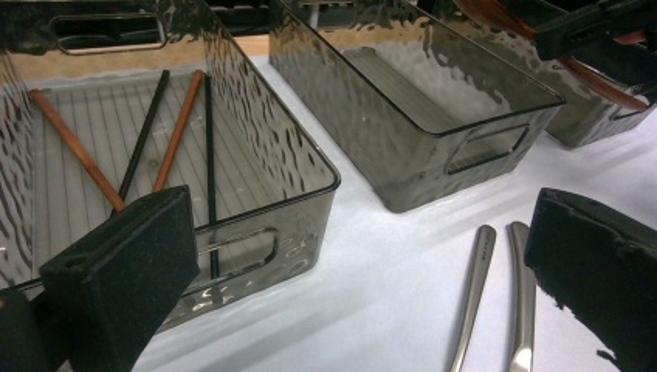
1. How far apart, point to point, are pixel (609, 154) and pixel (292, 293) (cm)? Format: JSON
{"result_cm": 37.8}
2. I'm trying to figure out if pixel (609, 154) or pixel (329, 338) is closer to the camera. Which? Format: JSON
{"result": "pixel (329, 338)"}
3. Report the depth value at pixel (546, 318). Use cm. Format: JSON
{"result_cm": 21.4}
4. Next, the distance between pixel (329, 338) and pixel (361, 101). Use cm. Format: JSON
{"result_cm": 16.3}
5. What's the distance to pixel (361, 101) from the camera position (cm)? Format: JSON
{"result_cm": 25.1}
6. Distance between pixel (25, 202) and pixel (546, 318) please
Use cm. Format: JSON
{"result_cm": 33.4}
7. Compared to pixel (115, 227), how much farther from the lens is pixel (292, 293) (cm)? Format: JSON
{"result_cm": 13.8}
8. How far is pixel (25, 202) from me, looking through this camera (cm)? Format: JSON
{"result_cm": 20.5}
